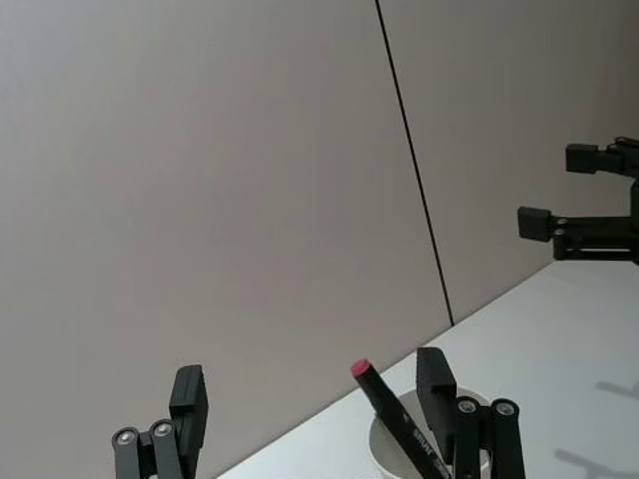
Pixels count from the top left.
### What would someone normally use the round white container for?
It is normally used for holding things, such as drinks or small items.

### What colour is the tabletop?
White

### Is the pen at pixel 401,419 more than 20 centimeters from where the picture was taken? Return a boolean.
True

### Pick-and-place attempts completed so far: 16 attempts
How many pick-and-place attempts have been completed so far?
So far, 16 attempts have been completed.

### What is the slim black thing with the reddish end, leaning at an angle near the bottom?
A marker pen

